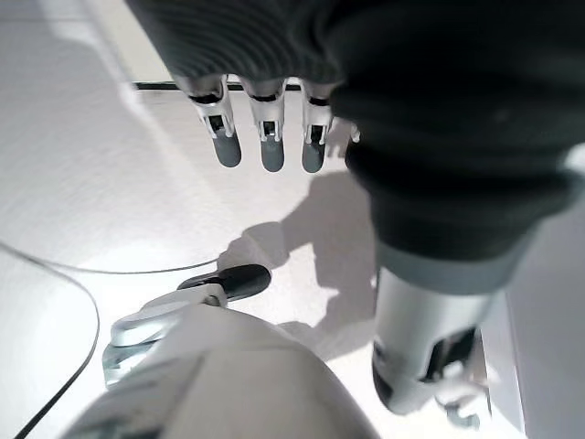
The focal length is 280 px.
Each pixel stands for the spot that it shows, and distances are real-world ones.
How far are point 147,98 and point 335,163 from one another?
454 mm

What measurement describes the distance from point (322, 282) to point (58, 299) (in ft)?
1.834

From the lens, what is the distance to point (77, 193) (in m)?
0.581

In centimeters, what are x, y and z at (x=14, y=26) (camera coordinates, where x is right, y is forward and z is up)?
(-57.5, 58.5, 45.1)

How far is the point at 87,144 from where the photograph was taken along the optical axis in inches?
23.31

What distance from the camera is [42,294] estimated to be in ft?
1.861

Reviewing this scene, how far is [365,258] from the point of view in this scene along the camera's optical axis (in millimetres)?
702

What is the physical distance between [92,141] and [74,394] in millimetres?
524

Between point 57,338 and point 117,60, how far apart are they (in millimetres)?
601

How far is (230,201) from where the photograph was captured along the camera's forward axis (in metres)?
0.646

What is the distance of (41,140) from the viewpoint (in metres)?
0.576

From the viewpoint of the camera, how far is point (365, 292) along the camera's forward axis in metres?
0.696

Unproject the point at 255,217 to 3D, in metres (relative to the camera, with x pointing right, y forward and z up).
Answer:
(-0.076, 0.656, 0.059)

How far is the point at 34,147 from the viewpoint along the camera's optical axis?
1.876 feet

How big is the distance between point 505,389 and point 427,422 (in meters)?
0.234

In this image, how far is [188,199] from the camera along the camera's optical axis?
0.625 meters

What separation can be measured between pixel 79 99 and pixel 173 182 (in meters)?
0.252

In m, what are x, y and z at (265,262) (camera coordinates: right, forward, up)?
(-0.053, 0.655, -0.049)
